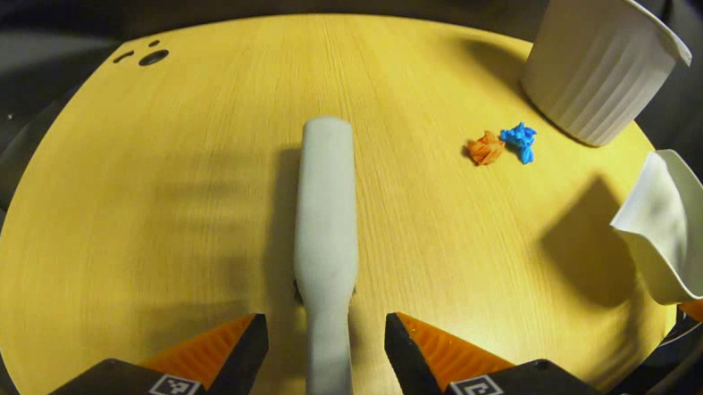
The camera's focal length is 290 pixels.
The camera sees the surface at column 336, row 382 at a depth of 4.2 in.
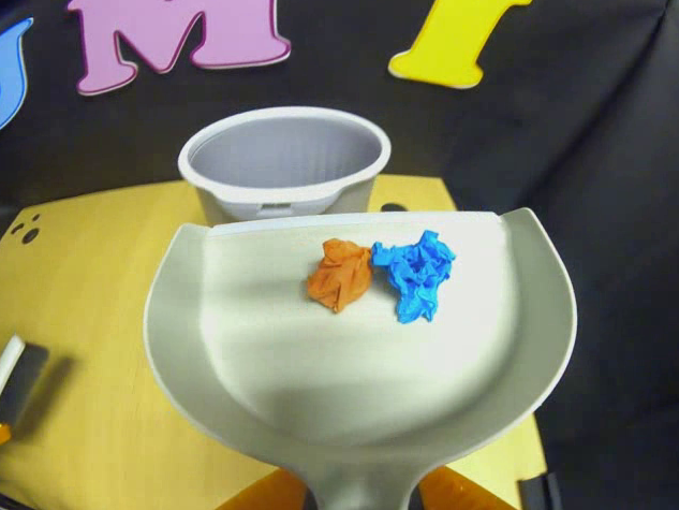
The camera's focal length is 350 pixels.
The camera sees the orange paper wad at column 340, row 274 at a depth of 7.0 in.
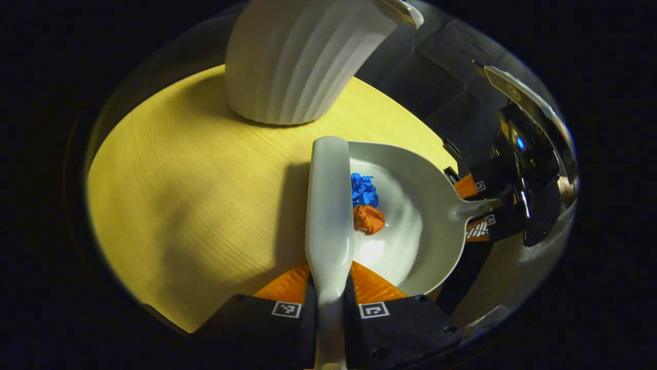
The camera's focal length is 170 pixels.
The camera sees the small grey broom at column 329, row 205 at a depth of 4.5 in.
